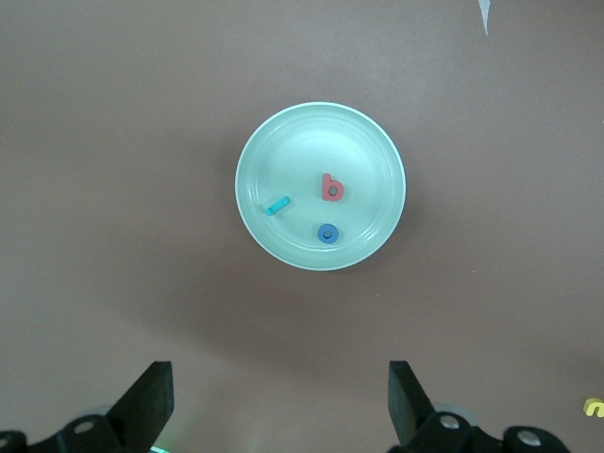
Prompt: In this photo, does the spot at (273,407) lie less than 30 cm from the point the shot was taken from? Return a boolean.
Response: False

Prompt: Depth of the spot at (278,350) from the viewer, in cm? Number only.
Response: 52.6

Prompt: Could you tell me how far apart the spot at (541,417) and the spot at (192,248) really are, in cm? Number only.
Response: 54.2

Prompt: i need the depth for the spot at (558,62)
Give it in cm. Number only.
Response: 38.0

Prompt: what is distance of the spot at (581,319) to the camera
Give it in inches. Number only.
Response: 18.2

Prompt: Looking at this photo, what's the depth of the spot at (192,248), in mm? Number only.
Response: 491

